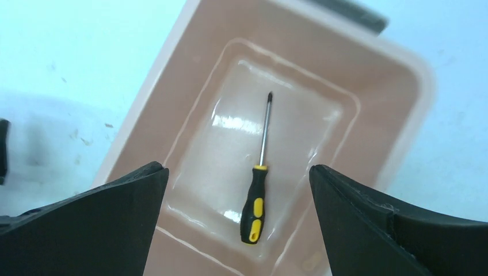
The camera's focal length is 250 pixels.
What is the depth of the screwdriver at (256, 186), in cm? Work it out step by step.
Physical span ≈ 19.7 cm
Edges: (249, 244), (270, 92)
Span in pixels = sqrt((270 - 249)^2 + (244 - 92)^2) = 153 px
Depth = focal length * physical span / span in pixels = 250 * 19.7 / 153 = 32.2 cm
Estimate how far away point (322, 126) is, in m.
0.336
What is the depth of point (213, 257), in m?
0.311
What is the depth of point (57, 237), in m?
0.061
